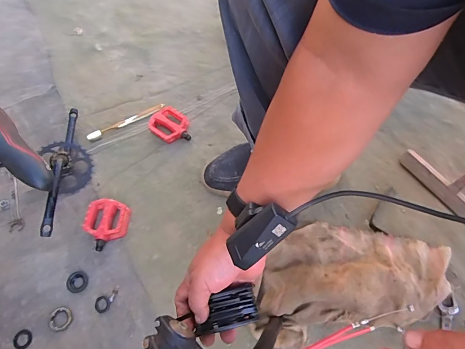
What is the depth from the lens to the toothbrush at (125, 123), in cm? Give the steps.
Opposite edges: (87, 139), (164, 105)
True span across the line of sight ≈ 18.8 cm
Apparent span = √((164 - 87)² + (139 - 105)²) = 84 px
Focal length ≈ 340 px
Depth = focal length · true span / apparent span = 340 · 18.8 / 84 = 76.1 cm
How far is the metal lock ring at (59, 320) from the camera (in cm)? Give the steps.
Opposite edges: (60, 306), (60, 331)
True span across the line of sight ≈ 4.2 cm
Apparent span = 331 - 306 = 25 px
Depth = focal length · true span / apparent span = 340 · 4.2 / 25 = 57.1 cm
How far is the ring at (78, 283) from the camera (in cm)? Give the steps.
Opposite edges: (77, 271), (77, 293)
True span across the line of sight ≈ 3.9 cm
Apparent span = 293 - 271 = 22 px
Depth = focal length · true span / apparent span = 340 · 3.9 / 22 = 60.3 cm
